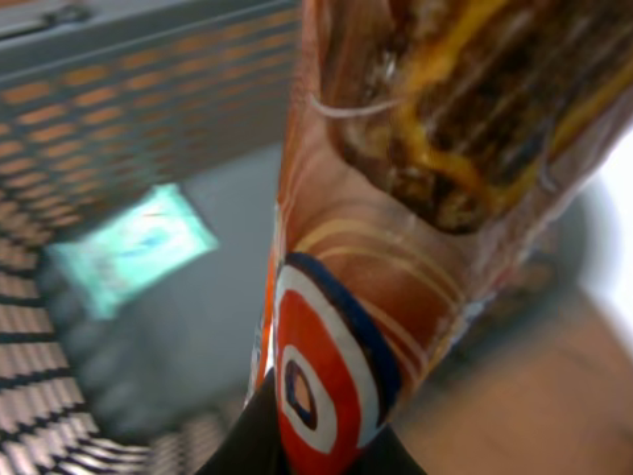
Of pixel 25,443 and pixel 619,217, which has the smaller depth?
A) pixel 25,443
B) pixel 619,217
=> A)
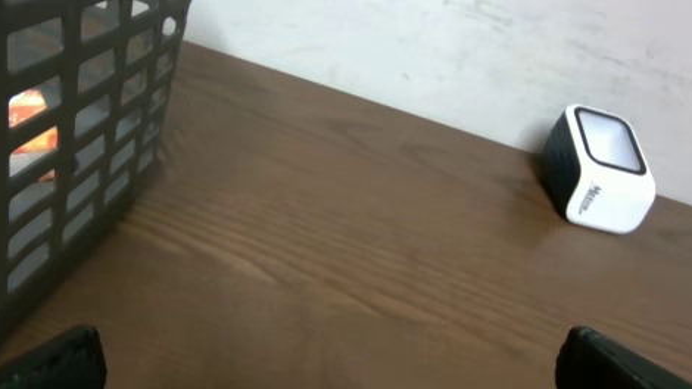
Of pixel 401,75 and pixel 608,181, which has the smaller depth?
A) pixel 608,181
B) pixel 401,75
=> A)
